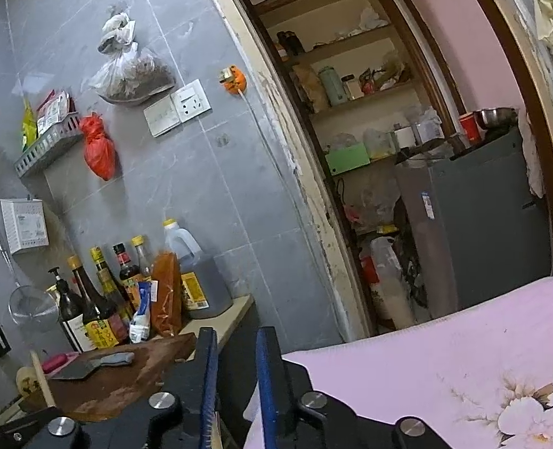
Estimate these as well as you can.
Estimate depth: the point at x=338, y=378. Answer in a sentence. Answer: I'd say 36.8 cm.
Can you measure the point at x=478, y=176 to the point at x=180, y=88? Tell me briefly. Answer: 97.5 cm or so.
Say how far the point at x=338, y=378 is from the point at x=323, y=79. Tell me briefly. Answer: About 189.2 cm, straight-line.
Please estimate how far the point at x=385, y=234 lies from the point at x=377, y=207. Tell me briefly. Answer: Roughly 18.7 cm.
